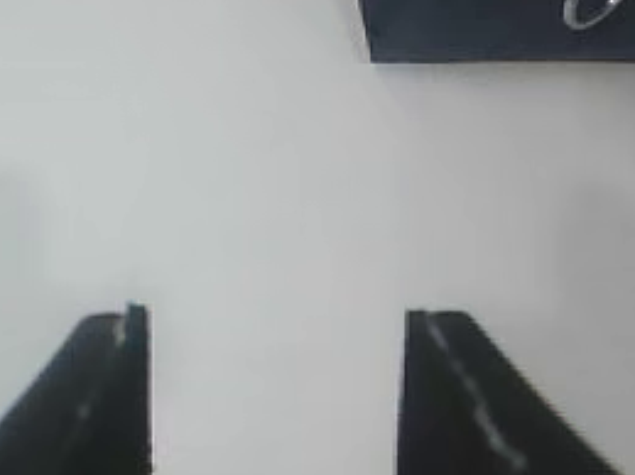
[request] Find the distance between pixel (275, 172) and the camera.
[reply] The camera is 41.8 cm from pixel (275, 172).
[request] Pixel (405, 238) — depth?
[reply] I'd say 40.6 cm.
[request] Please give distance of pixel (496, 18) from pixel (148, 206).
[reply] Around 13.4 cm, point to point.
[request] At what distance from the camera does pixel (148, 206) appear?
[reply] It's 41.3 cm away.
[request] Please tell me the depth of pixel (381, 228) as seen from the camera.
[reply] The camera is 40.8 cm from pixel (381, 228).
